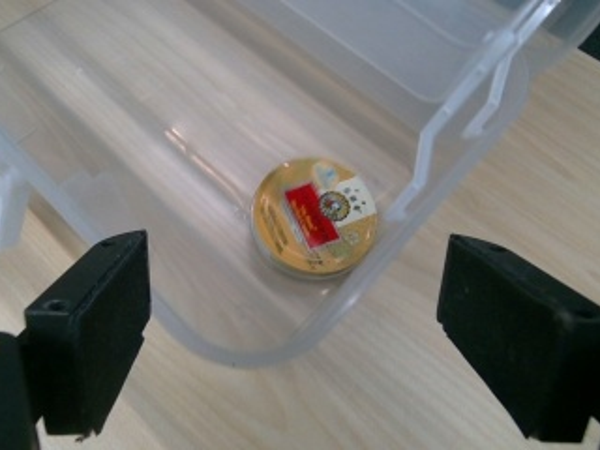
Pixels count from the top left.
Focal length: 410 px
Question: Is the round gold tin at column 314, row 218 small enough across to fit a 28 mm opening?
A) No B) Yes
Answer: A) No

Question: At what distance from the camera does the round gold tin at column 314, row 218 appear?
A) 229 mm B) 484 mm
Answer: A) 229 mm

